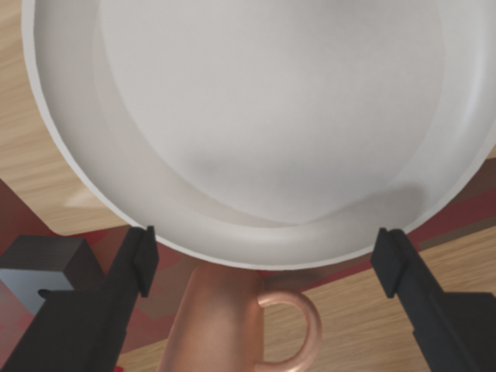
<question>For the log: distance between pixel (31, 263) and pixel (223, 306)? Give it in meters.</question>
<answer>~0.143 m</answer>
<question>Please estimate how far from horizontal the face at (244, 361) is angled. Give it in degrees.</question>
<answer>~87 degrees</answer>
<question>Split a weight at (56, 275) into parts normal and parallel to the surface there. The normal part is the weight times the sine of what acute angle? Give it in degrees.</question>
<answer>~88 degrees</answer>
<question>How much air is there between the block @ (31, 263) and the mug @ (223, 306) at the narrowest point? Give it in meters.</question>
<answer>~0.074 m</answer>
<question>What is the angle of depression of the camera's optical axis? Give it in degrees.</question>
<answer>~51 degrees</answer>
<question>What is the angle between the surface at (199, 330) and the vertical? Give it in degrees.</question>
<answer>~3 degrees</answer>
